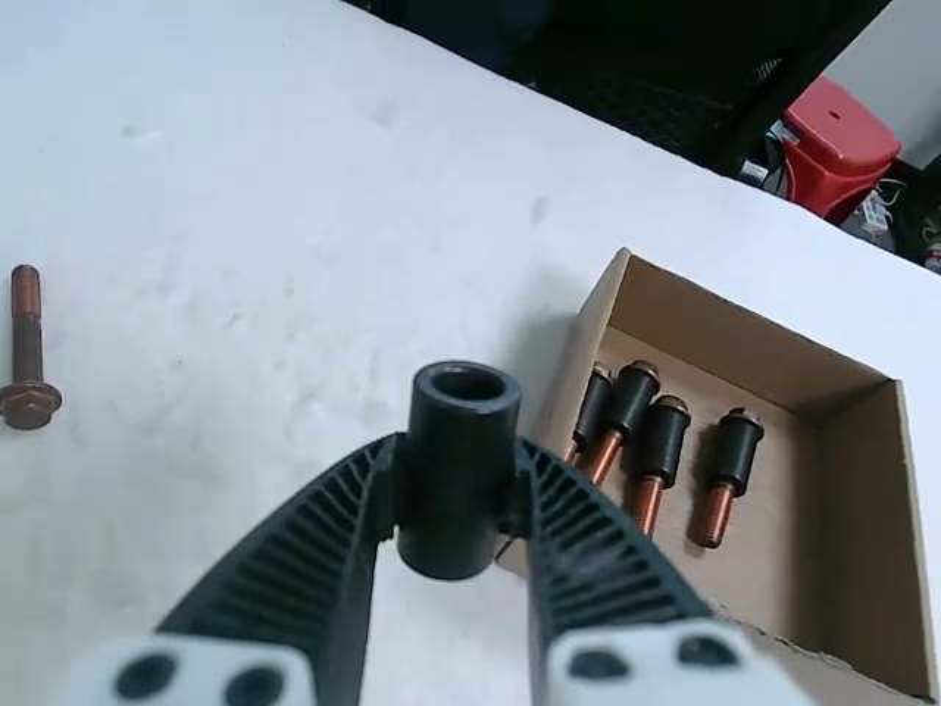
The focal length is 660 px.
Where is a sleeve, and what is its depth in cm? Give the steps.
Pixel: (463, 466)
Edge pixels: (460, 361), (460, 580)
Size in pixels = 580 - 361 = 219 px
Real size ≈ 4.3 cm
Depth = focal length × real size / size in pixels = 660 × 4.3 / 219 = 13.0 cm
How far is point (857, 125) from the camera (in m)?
1.164
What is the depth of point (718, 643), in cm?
7.9
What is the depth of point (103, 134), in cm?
33.4
